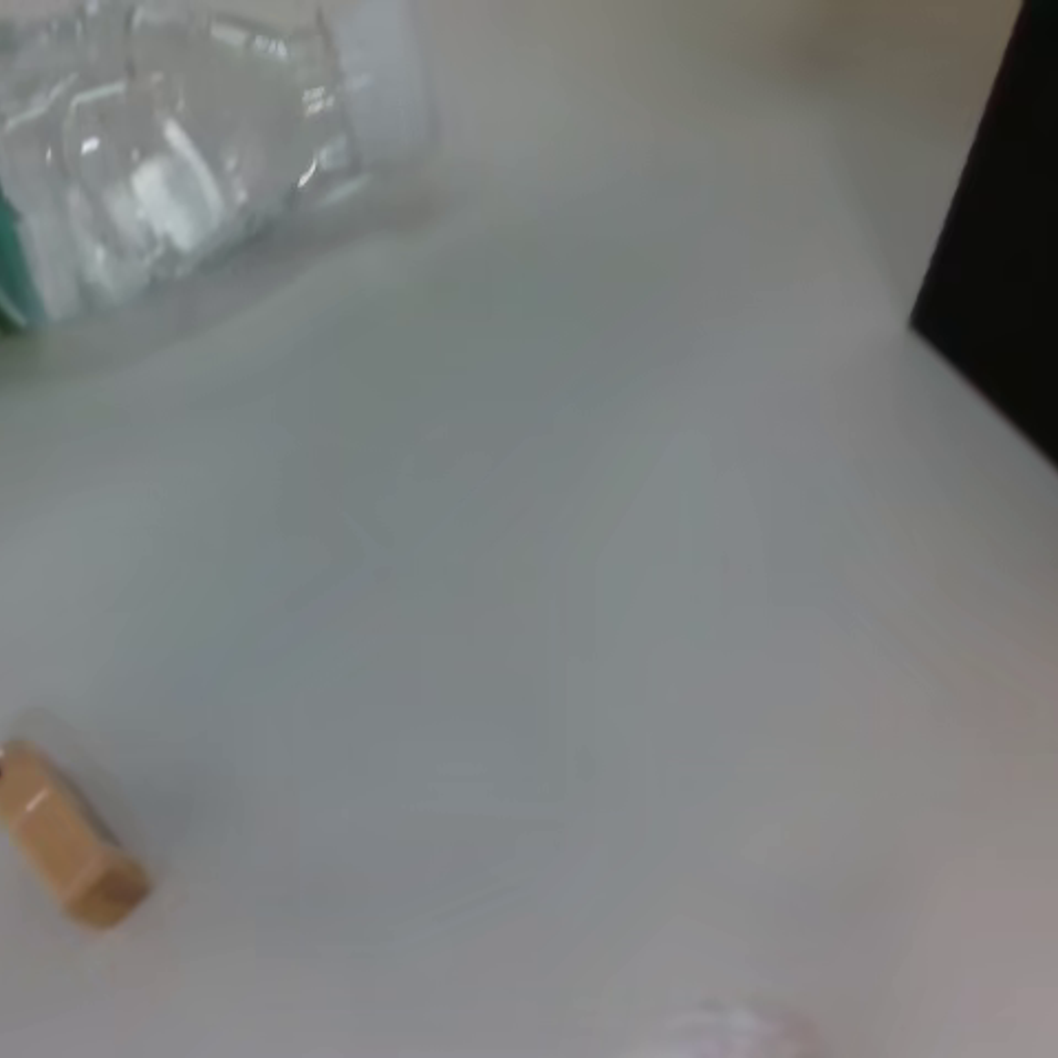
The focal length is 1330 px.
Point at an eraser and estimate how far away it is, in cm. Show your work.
Pixel: (62, 834)
Edge pixels: (26, 858), (91, 805)
Apparent span = sqrt((91 - 26)**2 + (858 - 805)**2) = 84 px
True span ~ 1.4 cm
Distance from the camera = focal length * true span / apparent span = 1330 * 1.4 / 84 = 22.2 cm
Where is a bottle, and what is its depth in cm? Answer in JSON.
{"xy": [47, 166], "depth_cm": 26.2}
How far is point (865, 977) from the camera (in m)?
0.22
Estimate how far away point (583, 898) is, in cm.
23.3
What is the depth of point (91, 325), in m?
0.30
